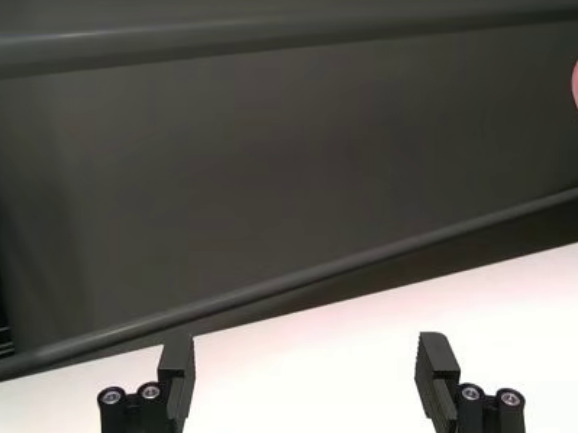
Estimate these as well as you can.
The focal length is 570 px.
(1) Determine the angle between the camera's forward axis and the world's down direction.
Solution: Approx. 70°
